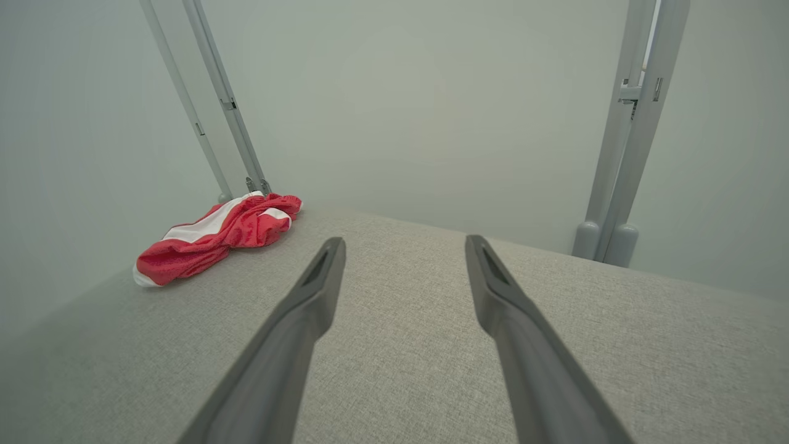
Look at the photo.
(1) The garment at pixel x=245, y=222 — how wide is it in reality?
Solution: Close to 6.2 centimeters.
